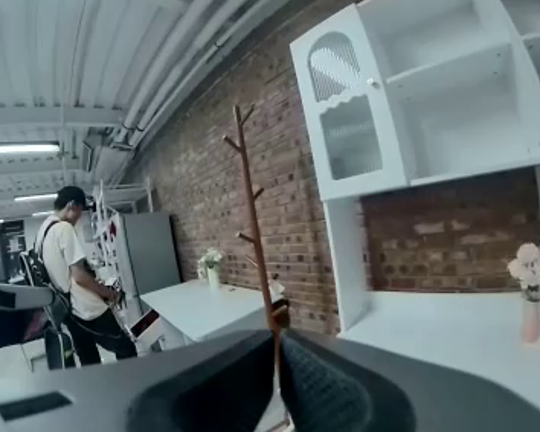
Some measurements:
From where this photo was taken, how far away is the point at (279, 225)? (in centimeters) Approx. 140 cm.
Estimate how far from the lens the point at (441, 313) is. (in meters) Approx. 0.72 m.
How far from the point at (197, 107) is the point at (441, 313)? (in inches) Approx. 90 in.
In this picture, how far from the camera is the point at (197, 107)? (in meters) Approx. 1.96 m.
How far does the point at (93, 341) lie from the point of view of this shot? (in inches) Approx. 52 in.
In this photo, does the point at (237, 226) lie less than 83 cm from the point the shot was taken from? No.
